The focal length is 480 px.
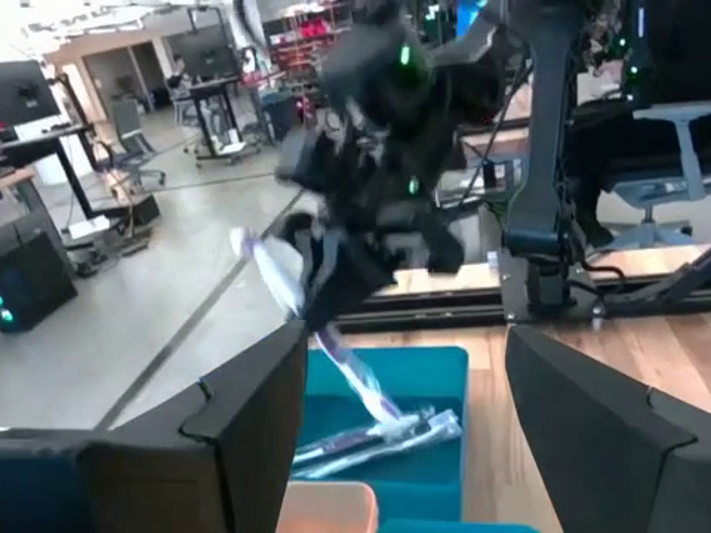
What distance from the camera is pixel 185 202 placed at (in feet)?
15.844

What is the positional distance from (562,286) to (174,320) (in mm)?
2491

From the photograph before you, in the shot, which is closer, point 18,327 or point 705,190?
point 705,190

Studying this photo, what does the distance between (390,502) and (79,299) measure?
11.324ft

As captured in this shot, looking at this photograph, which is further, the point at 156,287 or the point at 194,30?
the point at 194,30

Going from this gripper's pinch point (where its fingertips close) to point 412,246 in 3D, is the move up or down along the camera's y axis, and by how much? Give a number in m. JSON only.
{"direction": "up", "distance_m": 0.033}

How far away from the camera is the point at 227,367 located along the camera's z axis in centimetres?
8.2

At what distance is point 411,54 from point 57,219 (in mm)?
4602

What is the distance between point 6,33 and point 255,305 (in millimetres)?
3875

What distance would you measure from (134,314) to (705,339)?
9.698 feet

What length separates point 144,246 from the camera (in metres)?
3.949

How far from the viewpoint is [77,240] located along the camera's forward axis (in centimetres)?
376.9

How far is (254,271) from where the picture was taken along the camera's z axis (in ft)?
10.226

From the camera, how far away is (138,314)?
2.906 metres

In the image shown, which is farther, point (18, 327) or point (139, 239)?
point (139, 239)

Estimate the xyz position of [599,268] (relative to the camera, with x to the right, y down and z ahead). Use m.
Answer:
(0.346, 0.003, 0.670)

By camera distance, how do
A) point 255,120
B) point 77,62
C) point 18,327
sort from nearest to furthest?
point 18,327 → point 77,62 → point 255,120

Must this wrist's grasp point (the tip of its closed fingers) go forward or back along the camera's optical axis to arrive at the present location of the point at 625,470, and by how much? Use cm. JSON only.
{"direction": "back", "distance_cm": 4.5}

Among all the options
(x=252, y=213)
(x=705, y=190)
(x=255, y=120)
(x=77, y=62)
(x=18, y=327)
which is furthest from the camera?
(x=255, y=120)

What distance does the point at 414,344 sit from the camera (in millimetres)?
660

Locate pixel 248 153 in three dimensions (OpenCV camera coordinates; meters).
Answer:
(-1.300, -1.372, 5.850)

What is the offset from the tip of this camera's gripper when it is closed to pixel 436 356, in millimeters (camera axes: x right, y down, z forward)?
(78, 81, 427)

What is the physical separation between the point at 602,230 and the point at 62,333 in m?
2.994

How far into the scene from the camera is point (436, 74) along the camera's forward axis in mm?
349

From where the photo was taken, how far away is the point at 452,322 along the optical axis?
676 millimetres

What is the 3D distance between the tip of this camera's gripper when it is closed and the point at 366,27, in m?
0.296

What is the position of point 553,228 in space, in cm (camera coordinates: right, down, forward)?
(23.5, -4.5, 56.3)
